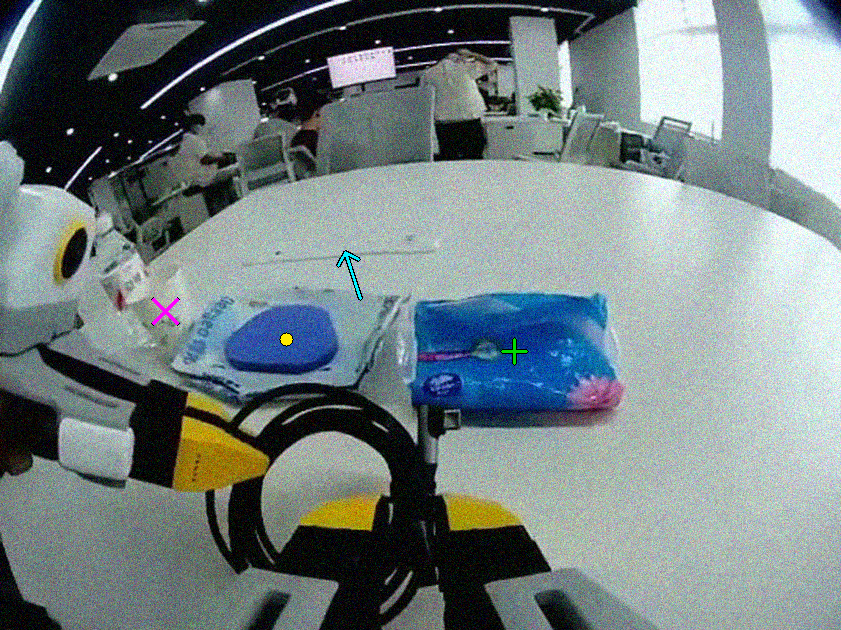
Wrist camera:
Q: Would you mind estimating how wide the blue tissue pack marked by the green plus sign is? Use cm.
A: 7.5cm.
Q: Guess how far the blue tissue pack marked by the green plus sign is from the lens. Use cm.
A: 20.6cm.
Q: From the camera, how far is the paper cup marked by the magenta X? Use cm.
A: 26.8cm.
